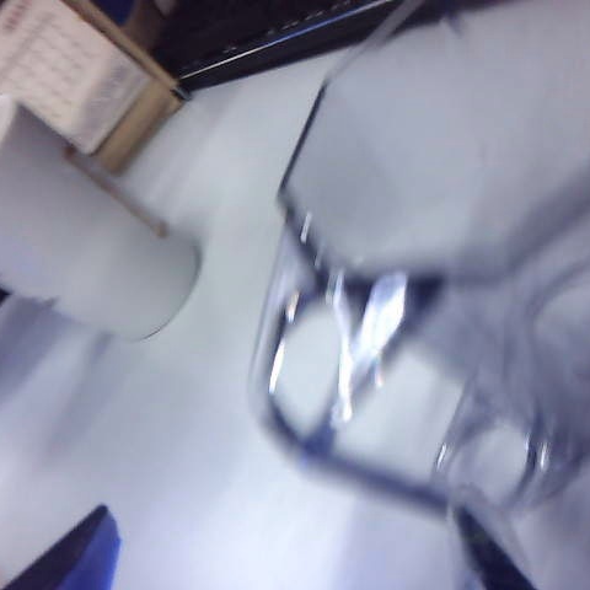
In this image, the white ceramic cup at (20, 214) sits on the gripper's left.
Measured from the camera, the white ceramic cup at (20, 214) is 246 mm away.
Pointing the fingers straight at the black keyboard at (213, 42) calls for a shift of 91 mm left and 21 mm up.
